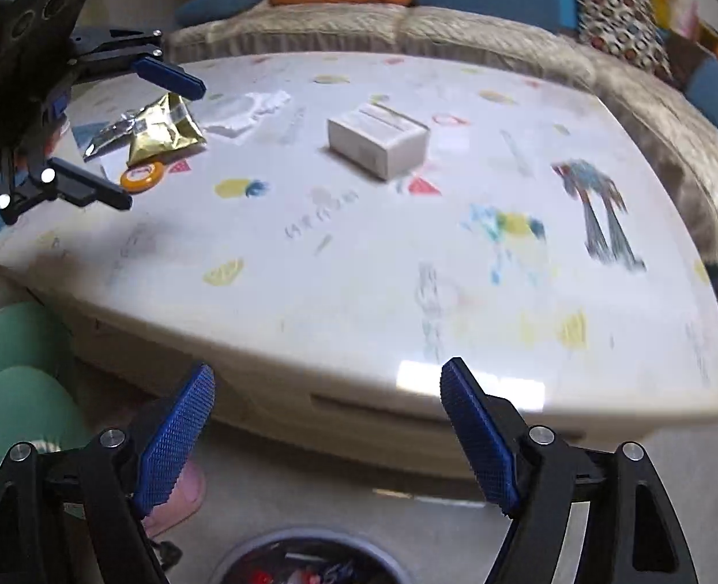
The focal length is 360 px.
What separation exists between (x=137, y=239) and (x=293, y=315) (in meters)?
0.193

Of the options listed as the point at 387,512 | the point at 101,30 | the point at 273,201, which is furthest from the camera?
the point at 387,512

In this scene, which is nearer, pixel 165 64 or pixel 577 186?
pixel 165 64

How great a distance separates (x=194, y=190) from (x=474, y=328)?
31.2 cm

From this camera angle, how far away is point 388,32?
1009mm

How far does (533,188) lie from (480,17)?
1372mm

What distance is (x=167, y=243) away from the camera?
0.979 feet

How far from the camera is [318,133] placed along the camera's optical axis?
1.331ft

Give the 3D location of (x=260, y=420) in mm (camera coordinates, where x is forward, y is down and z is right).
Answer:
(536, 212, -157)

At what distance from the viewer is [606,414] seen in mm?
205

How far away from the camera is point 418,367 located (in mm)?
229

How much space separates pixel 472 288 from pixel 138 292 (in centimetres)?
27.8

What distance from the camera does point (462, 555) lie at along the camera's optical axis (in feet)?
1.570

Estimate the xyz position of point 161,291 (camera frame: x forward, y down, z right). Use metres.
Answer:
(0.265, 0.001, -0.166)

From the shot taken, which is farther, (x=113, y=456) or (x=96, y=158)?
(x=96, y=158)

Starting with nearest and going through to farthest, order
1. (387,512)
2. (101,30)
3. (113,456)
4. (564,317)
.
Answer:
(113,456) < (101,30) < (564,317) < (387,512)

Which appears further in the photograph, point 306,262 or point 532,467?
point 306,262

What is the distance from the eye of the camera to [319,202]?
1.067 ft

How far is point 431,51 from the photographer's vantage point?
100.5cm

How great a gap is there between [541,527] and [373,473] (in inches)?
23.54

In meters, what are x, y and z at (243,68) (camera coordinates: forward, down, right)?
(0.594, -0.460, -0.229)

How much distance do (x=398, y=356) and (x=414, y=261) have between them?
85 millimetres

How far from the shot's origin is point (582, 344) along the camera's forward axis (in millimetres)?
234
